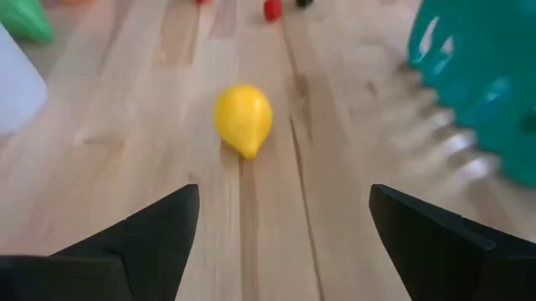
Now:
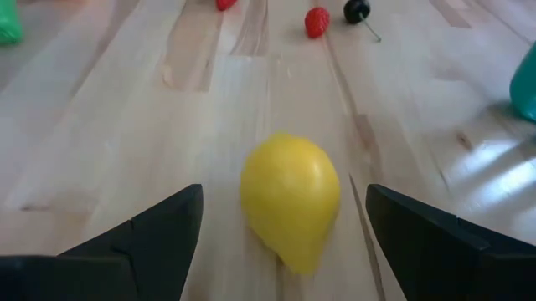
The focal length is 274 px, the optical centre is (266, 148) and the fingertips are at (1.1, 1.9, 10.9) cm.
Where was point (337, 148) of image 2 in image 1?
[282, 97]
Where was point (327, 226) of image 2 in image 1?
[265, 135]
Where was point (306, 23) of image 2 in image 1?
[265, 11]
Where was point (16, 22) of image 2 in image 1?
[47, 26]
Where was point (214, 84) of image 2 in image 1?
[197, 60]
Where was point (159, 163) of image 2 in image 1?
[163, 110]
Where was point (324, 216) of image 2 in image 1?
[262, 128]
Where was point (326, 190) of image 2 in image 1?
[262, 114]
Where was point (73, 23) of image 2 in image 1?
[86, 23]
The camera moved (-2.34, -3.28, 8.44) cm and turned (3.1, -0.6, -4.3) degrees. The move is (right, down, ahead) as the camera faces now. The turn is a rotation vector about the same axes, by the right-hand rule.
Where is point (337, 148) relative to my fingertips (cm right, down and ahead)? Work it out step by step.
In image 1: (282, 97)
Lens distortion: small
Corrected for the turn = (282, 97) rotated by (-3.1, 0.6, 4.3) degrees = (288, 114)
Parallax in x = 288 - 337 = -49 px
Pixels from centre = 288 - 266 = 22 px
Depth = (focal length * move right - pixels from centre * move ahead) / parallax = (274 * (-2.34) - 22 * 8.44) / (-49) = (-641.16 - 185.68) / (-49) = -826.84 / (-49) = 16.9 cm
Right of the camera = (x - centre x) * depth / focal length = (337 - 266) * 16.9 / 274 = 4.4 cm
Down from the camera = (y - centre y) * depth / focal length = (148 - 148) * 16.9 / 274 = 0.0 cm
From the fingertips = (right, down, depth) - fingertips = (4.4, 0.0, 16.9) - (1.1, 1.9, 10.9) = (3.3, -1.9, 6.0) cm
Is that point where the fingertips would close? no
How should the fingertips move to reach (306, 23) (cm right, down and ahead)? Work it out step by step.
In image 1: (265, 11)
Lens distortion: small
Corrected for the turn = (265, 11) rotated by (-3.1, 0.6, 4.3) degrees = (277, 29)
Parallax in x = 277 - 306 = -29 px
Pixels from centre = 277 - 266 = 11 px
Depth = (focal length * move right - pixels from centre * move ahead) / parallax = (274 * (-2.34) - 11 * 8.44) / (-29) = (-641.16 - 92.84) / (-29) = -734 / (-29) = 25.3 cm
Right of the camera = (x - centre x) * depth / focal length = (306 - 266) * 25.3 / 274 = 3.7 cm
Down from the camera = (y - centre y) * depth / focal length = (23 - 148) * 25.3 / 274 = -11.5 cm
From the fingertips = (right, down, depth) - fingertips = (3.7, -11.5, 25.3) - (1.1, 1.9, 10.9) = (2.6, -13.4, 14.4) cm
Is that point where the fingertips would close? no
